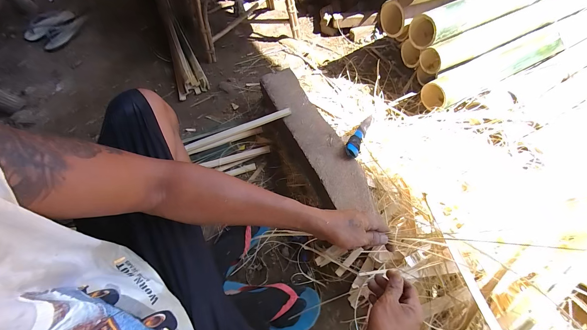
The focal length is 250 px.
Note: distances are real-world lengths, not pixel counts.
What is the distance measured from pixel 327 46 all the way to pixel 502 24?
63.9 centimetres

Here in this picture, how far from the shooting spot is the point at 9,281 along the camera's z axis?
0.185 metres

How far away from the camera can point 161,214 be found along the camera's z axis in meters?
0.334

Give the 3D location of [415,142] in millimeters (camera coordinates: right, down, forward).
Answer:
(369, -69, 752)

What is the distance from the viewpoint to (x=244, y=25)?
1.206 meters

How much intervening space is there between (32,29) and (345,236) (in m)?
1.882

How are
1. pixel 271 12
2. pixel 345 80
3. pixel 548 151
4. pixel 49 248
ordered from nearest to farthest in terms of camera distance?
pixel 49 248 < pixel 548 151 < pixel 345 80 < pixel 271 12

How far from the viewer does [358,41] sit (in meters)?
1.134

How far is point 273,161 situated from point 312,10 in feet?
3.362

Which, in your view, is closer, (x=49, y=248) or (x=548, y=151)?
(x=49, y=248)

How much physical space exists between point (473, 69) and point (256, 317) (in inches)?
38.34

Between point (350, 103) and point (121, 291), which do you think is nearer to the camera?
point (121, 291)

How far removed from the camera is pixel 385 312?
14.17 inches

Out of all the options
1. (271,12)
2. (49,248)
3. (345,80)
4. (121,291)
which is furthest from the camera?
(271,12)

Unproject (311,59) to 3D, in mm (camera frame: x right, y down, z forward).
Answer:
(76, -450, 1061)

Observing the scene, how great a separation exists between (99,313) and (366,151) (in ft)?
2.276

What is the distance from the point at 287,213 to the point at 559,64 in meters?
1.214

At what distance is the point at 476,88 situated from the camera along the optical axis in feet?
2.693

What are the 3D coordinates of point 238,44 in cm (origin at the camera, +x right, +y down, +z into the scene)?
(-26.0, -56.9, 118.4)

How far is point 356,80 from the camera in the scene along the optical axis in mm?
978

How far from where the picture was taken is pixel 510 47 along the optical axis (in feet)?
2.770

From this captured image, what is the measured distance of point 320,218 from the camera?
368 mm

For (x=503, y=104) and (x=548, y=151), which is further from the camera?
(x=503, y=104)
